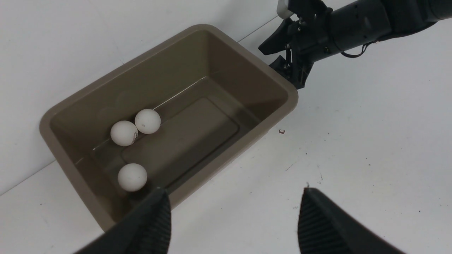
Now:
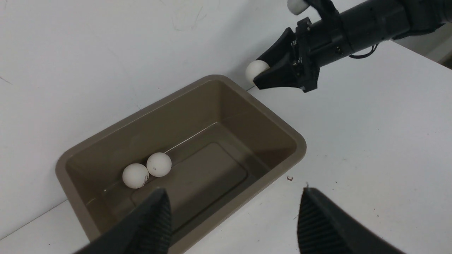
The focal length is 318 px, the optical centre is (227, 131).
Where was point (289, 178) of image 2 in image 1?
[280, 131]
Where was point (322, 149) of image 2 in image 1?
[314, 100]
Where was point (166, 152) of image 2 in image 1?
[154, 108]
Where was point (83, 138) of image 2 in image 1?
[66, 95]
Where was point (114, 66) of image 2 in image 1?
[91, 16]
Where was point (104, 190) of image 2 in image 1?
[93, 149]
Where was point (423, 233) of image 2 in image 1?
[413, 180]
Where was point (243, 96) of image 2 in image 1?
[234, 48]
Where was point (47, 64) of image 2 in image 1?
[17, 15]
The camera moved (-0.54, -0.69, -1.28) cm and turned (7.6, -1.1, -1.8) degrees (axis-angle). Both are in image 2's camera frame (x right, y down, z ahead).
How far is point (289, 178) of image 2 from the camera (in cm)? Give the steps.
In image 1: (280, 131)
Lens distortion: small
Without the rotation = (280, 131) rotated by (-7.6, 1.1, 1.8) degrees = (286, 175)
Shift in x = 286 - 289 = -3 px, too small to triangulate
Depth ~ 52.5 cm
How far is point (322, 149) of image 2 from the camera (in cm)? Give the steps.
In image 1: (314, 100)
Lens distortion: small
Without the rotation = (314, 100) rotated by (-7.6, 1.1, 1.8) degrees = (321, 145)
Shift in y = 145 - 149 = -4 px, too small to triangulate
Depth ~ 56.2 cm
